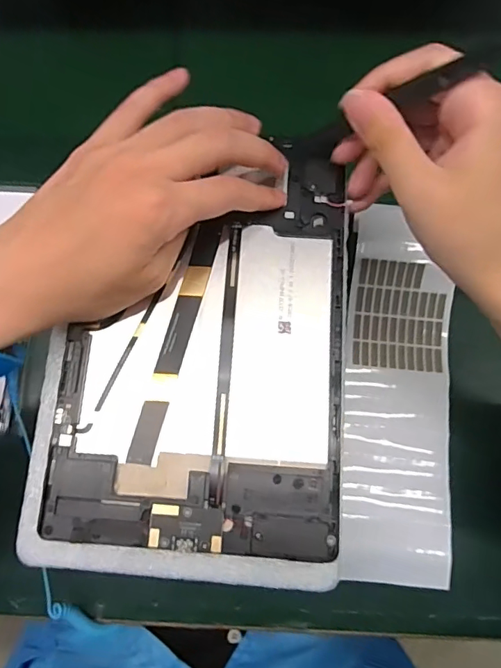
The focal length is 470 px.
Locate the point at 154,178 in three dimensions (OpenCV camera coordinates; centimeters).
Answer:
(-4.6, -7.3, 22.7)

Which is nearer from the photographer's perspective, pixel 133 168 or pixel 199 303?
pixel 133 168

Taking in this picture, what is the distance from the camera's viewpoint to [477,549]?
33.0 centimetres

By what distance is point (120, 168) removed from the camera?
0.230 m

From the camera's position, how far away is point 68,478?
0.756ft

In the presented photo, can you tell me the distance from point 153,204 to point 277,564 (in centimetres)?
18.3

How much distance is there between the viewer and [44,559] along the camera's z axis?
22.5 centimetres

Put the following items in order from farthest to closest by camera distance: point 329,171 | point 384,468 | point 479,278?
point 384,468
point 329,171
point 479,278

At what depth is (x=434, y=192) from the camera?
24.3 cm

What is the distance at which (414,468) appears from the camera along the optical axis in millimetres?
346

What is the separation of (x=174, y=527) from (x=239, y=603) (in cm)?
13.5

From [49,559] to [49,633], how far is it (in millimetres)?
296

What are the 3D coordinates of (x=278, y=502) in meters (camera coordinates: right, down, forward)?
(0.013, 0.084, 0.230)

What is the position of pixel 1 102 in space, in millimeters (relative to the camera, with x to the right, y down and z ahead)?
(-362, -331, 689)

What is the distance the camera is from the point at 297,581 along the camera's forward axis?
0.226m

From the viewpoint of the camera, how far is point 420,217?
25.2 cm

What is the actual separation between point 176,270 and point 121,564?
15.8 centimetres

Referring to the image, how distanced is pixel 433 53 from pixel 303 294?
0.423 ft

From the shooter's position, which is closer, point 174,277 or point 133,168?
point 133,168

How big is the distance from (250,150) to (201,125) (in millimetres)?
27

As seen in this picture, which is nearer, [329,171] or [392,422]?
[329,171]

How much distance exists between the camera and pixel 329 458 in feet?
0.790

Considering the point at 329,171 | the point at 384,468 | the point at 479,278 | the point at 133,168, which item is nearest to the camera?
the point at 133,168
